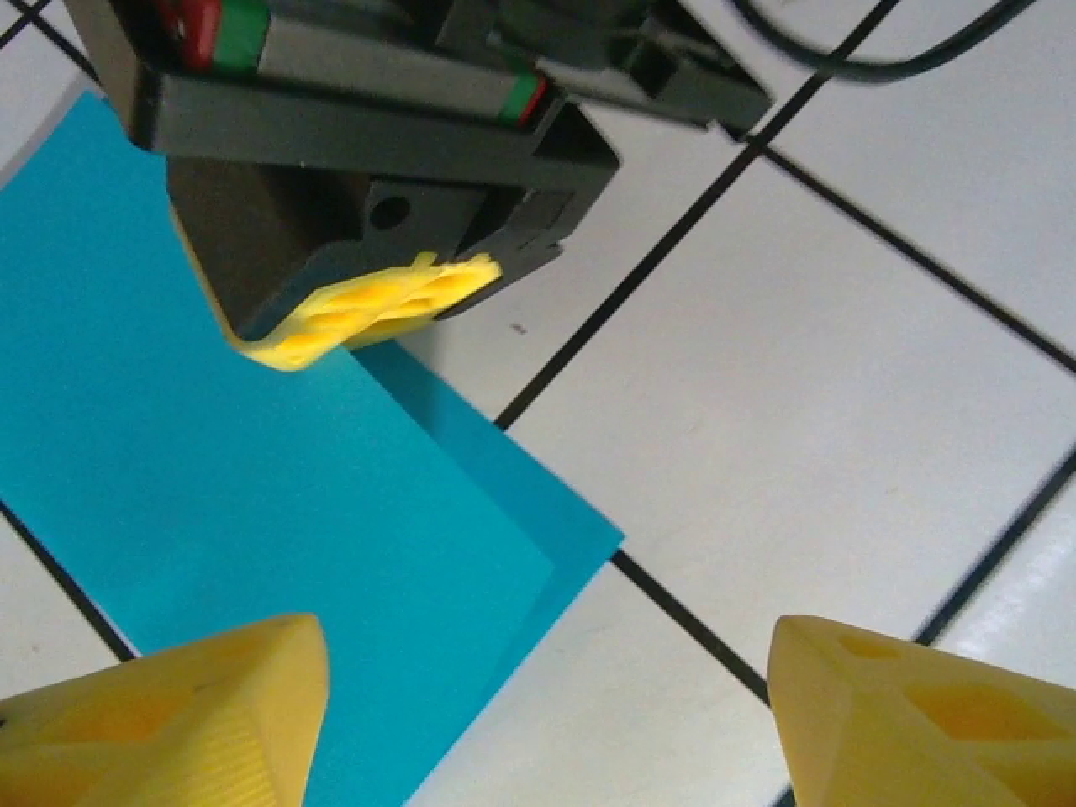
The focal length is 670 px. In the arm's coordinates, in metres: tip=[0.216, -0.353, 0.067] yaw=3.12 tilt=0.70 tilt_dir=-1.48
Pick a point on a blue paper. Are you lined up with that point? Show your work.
Blue paper: at (214, 491)
Going straight down, the gripper lands at: (567, 617)
Error right in the image: about -0.090 m
Error up in the image: about 0.029 m
Image right, in the arm's axes = (cos(yaw), sin(yaw)) = (cos(3.12), sin(3.12)) = (-1.000, 0.022)
Image up, in the arm's axes = (-sin(yaw), cos(yaw)) = (-0.022, -1.000)
Move = error right * image right + error up * image up = -0.090 * (-1.000, 0.022) + 0.029 * (-0.022, -1.000) = (0.089, -0.031) m
New position = tip + move = (0.216, -0.353) + (0.089, -0.031) = (0.305, -0.384) m
Distance to move = sqrt(0.089^2 + (-0.031)^2) = 0.094 m
Lined up (within 0.02 m)? 0.094 >= 0.02, so no
